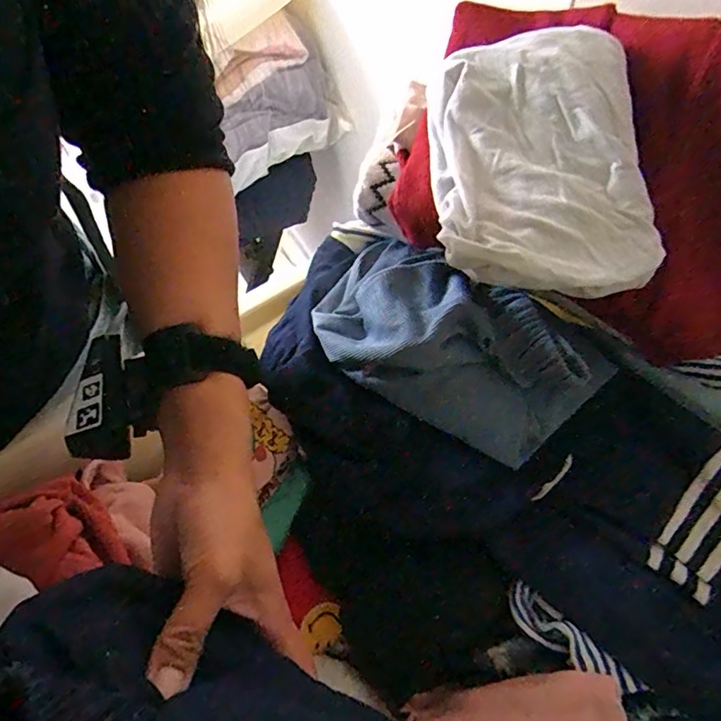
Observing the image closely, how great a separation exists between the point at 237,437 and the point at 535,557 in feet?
0.766

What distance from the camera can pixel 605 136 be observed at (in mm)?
336

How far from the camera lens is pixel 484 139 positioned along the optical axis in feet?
1.128

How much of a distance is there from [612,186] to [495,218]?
0.082m

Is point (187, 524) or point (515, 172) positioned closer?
point (187, 524)

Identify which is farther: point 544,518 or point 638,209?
point 544,518

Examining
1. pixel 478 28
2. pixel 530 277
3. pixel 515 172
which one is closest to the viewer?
pixel 530 277

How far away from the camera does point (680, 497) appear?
1.252ft

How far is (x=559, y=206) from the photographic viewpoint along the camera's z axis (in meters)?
0.324

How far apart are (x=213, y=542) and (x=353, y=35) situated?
0.884m

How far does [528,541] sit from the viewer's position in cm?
38.3

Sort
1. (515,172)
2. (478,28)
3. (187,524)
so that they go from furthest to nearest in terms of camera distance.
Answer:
(478,28)
(515,172)
(187,524)

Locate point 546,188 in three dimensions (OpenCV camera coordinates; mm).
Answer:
(115, -106, 331)

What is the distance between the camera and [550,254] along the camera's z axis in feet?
1.012

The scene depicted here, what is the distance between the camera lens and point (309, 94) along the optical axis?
931 millimetres

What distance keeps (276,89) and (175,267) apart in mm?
754

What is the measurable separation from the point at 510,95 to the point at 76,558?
0.424 meters

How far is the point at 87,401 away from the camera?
290mm

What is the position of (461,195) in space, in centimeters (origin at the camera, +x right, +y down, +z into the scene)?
(6.1, -10.0, 32.5)

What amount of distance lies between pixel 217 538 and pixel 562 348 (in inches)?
10.44

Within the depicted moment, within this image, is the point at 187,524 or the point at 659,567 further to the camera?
the point at 659,567

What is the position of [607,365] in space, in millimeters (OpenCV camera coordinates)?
(192, 4, 418)

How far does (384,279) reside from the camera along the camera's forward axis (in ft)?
1.305
